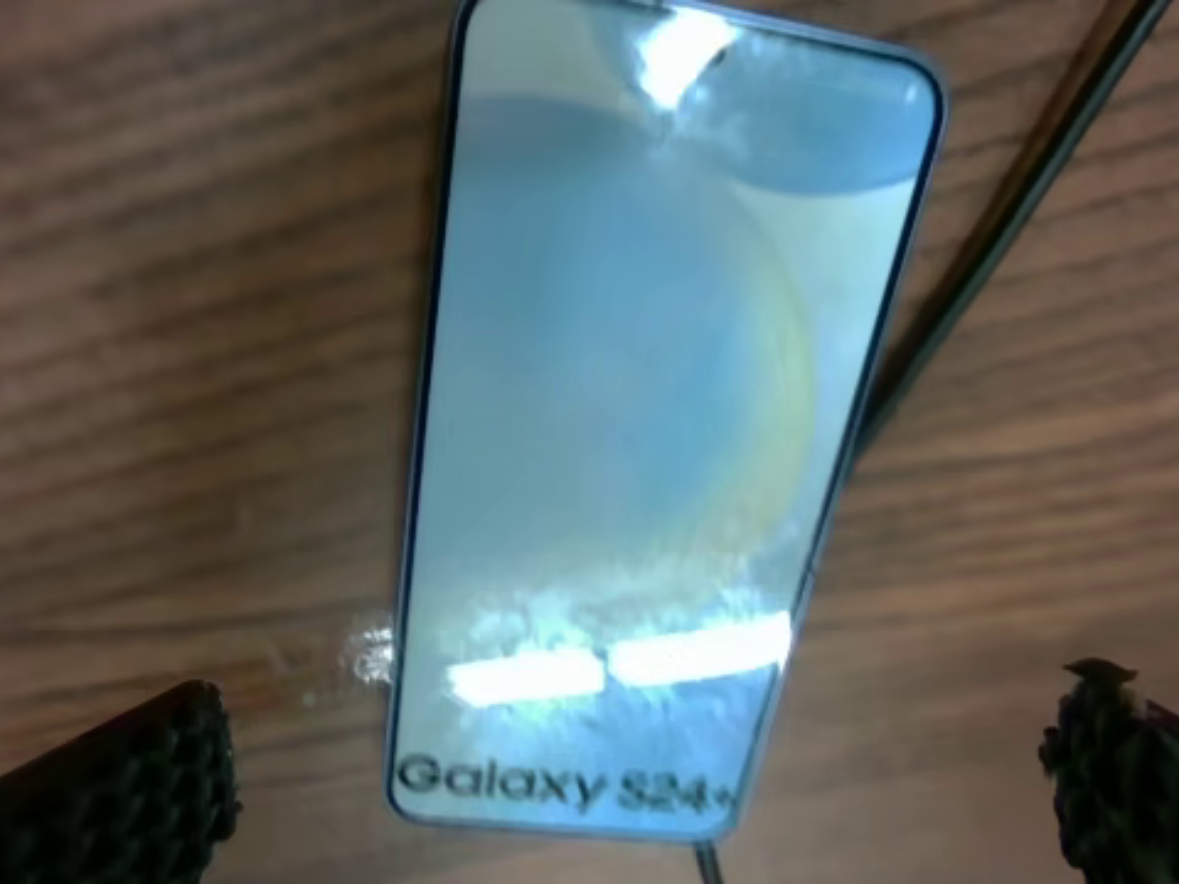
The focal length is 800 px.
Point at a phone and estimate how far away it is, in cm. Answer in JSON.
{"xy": [692, 144], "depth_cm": 12.2}
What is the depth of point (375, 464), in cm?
14.4
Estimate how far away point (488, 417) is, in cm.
13.5
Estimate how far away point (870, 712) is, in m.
0.18
